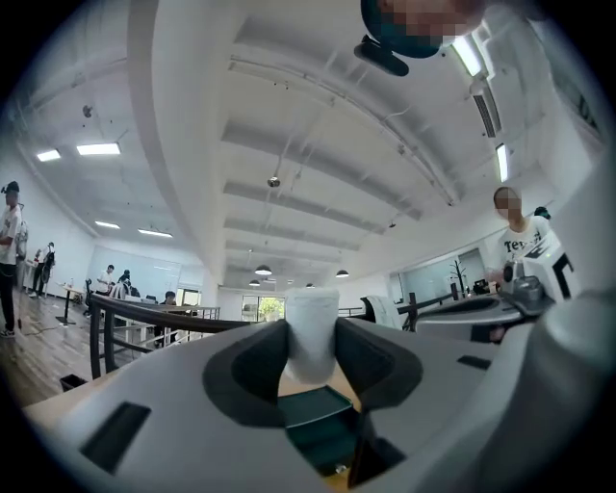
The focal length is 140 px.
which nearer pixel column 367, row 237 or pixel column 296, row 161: pixel column 296, row 161
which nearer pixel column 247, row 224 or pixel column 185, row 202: pixel column 185, row 202
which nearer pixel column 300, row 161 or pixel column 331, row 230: pixel column 300, row 161
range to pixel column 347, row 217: 14 feet
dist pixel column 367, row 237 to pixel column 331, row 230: 5 feet
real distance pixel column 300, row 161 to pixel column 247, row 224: 9 feet
